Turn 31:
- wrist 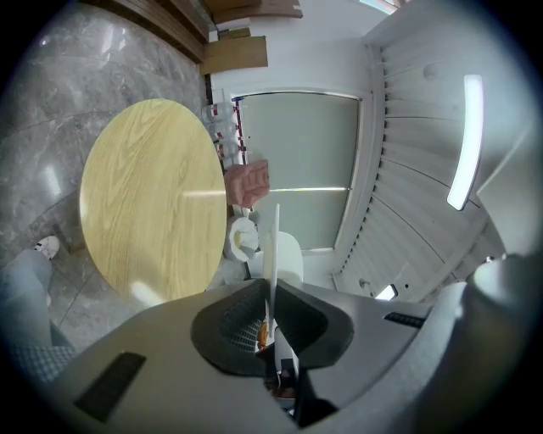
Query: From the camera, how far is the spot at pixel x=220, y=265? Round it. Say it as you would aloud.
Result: one hundred ninety-four centimetres
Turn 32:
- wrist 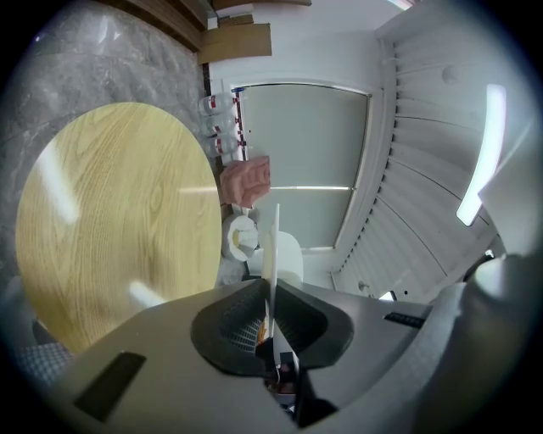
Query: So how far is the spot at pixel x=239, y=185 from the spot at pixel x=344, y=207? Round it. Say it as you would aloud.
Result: two hundred eighteen centimetres
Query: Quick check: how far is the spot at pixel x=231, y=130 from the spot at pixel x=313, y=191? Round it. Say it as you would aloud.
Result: one hundred seventy-four centimetres
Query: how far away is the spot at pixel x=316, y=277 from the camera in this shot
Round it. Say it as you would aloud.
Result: three hundred forty-one centimetres
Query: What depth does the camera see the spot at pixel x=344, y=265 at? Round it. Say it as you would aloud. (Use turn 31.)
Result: three hundred nineteen centimetres
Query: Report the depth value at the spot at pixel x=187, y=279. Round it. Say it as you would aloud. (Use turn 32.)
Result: twenty-nine centimetres
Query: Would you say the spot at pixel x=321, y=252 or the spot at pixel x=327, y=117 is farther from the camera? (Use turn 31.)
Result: the spot at pixel x=321, y=252
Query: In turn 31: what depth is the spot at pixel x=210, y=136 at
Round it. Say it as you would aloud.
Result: one hundred fifty-six centimetres
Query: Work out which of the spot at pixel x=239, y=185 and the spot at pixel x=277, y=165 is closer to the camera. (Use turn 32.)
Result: the spot at pixel x=239, y=185
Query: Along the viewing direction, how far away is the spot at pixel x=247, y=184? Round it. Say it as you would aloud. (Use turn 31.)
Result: two hundred six centimetres
